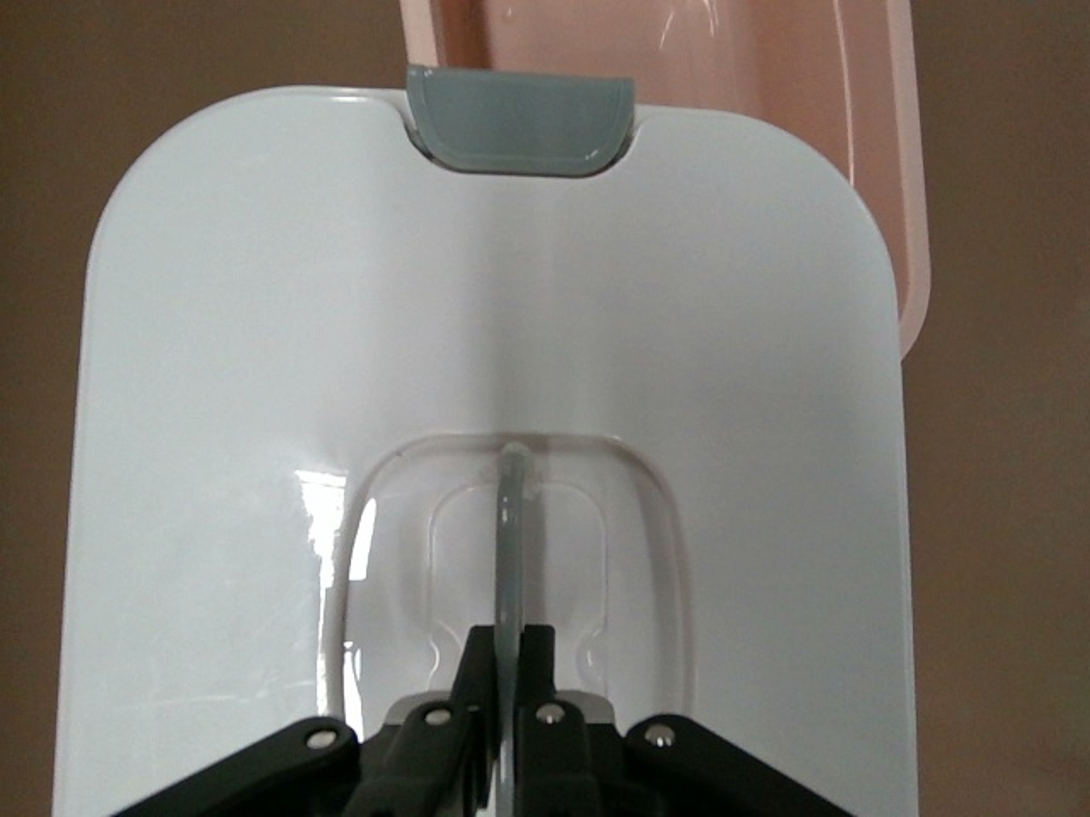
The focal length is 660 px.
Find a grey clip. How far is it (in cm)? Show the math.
Pixel: (482, 119)
Edges: (415, 117), (629, 130)
Apparent span = sqrt((629 - 415)^2 + (130 - 117)^2) = 214 px
Real span: about 6.0 cm
Depth = focal length * real span / apparent span = 660 * 6.0 / 214 = 18.5 cm
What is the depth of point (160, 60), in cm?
39.8
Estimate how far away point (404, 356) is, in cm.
18.2
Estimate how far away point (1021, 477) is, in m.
0.476
